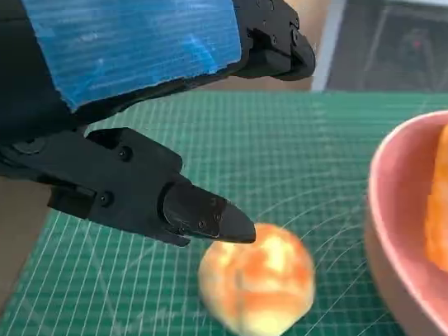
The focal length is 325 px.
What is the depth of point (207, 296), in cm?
21.2
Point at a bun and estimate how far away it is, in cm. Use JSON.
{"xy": [257, 281], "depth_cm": 20.2}
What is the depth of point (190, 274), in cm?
25.0
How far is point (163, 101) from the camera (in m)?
0.390
